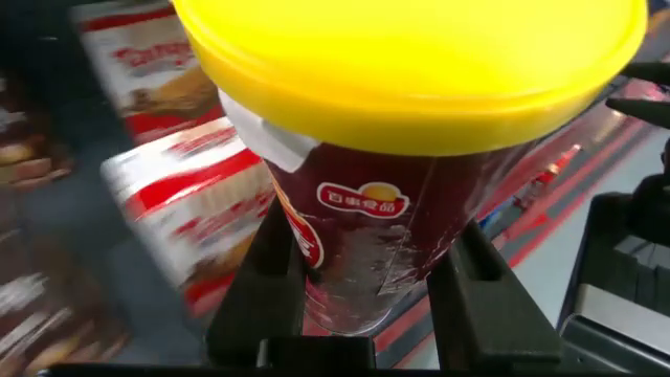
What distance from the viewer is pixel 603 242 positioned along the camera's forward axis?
1.382 ft

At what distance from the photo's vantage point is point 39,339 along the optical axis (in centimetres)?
19.5

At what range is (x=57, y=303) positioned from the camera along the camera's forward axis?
19.0 centimetres

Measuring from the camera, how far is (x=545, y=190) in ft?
2.975

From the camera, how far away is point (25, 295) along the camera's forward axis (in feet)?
0.569

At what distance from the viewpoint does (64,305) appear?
0.195 metres

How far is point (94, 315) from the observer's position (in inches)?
8.69

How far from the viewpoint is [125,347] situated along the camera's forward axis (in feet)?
0.820

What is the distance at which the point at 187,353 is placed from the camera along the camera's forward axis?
25.3cm
